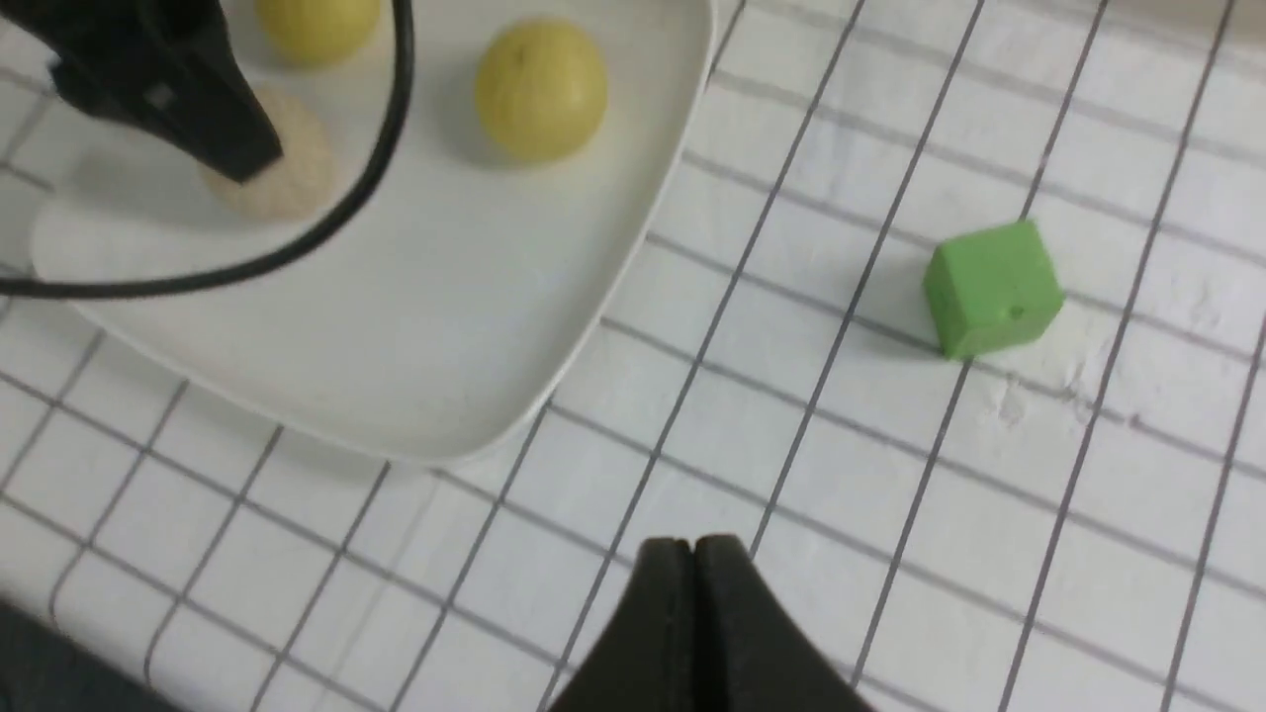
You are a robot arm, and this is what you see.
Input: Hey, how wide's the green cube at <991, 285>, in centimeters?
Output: 4.5 centimeters.
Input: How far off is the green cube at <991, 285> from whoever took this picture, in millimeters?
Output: 322 millimeters.
